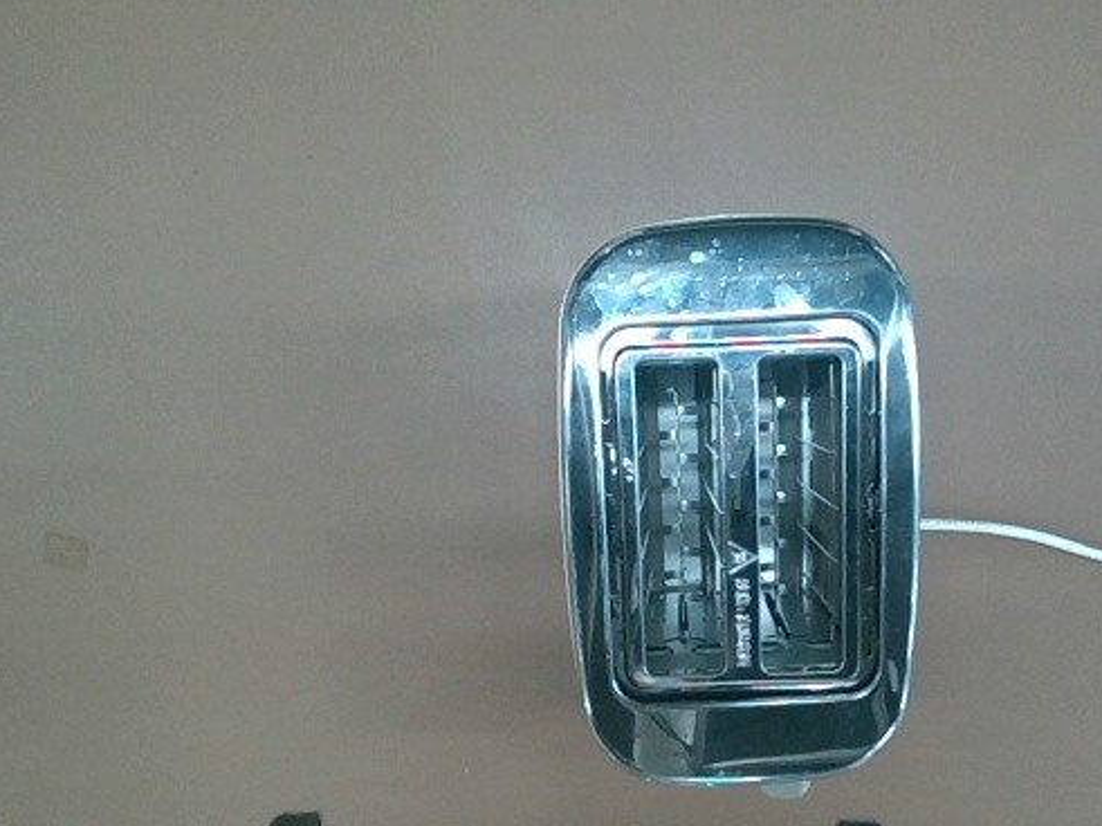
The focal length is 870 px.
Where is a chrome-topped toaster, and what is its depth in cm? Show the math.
Location: (735, 521)
Edge pixels: (733, 219), (748, 782)
Apparent span = √((748 - 733)² + (782 - 219)²) = 563 px
Actual span ≈ 24.7 cm
Depth = focal length × actual span / apparent span = 870 × 24.7 / 563 = 38.2 cm
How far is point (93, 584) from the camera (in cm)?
57.3
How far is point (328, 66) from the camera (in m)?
0.52
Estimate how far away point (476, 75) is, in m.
0.52
